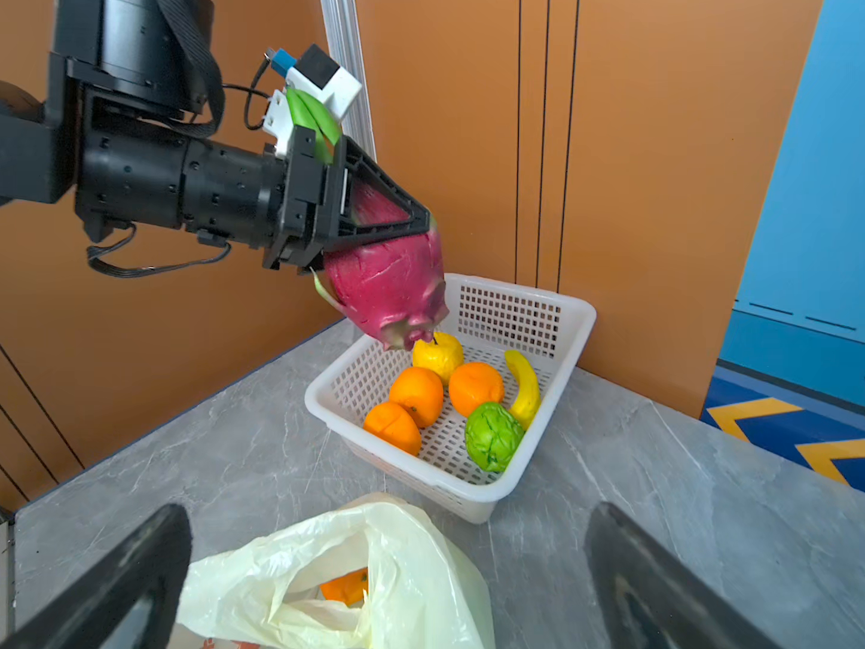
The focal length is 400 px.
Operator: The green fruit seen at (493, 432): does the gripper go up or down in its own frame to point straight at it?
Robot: Down.
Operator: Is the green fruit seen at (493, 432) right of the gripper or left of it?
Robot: Right.
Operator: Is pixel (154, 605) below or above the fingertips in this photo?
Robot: Below.
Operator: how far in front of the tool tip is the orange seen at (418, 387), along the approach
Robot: 36.6 cm.
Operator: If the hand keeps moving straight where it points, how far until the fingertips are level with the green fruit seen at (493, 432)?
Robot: 28.3 cm.
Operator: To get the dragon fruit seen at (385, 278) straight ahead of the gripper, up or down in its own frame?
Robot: Down.
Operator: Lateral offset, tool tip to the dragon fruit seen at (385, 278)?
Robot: Left 0.4 cm.
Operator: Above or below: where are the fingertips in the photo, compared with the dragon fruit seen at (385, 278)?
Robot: Below.
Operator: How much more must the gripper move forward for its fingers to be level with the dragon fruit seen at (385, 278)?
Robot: 22.3 cm.
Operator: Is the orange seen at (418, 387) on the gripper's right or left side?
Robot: Right.
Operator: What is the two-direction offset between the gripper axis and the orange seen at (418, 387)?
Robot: Right 3.7 cm, then down 25.3 cm.
